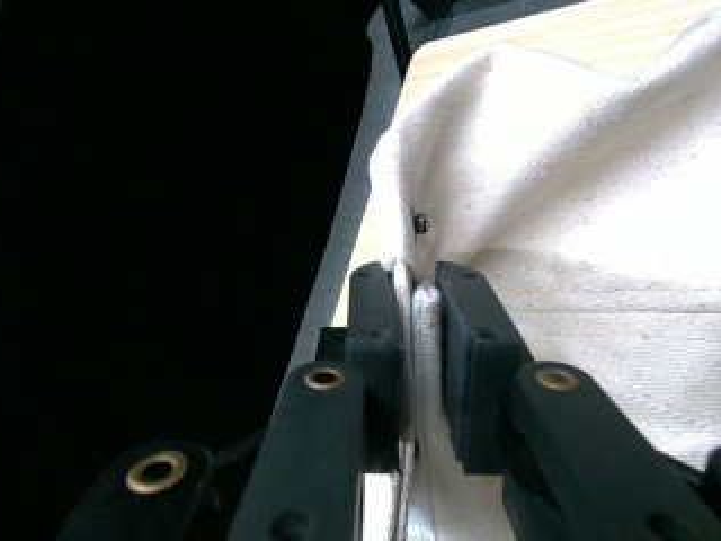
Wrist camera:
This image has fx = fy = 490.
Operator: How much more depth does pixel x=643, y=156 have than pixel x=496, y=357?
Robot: 84 millimetres
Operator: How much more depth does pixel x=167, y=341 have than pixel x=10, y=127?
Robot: 248 millimetres
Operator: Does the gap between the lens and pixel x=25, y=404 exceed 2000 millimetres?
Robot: no
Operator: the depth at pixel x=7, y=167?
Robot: 898 millimetres
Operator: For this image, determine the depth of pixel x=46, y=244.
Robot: 955 millimetres
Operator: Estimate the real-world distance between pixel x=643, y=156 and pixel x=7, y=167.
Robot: 1052 millimetres
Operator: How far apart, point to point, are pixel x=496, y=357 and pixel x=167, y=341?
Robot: 1170 millimetres
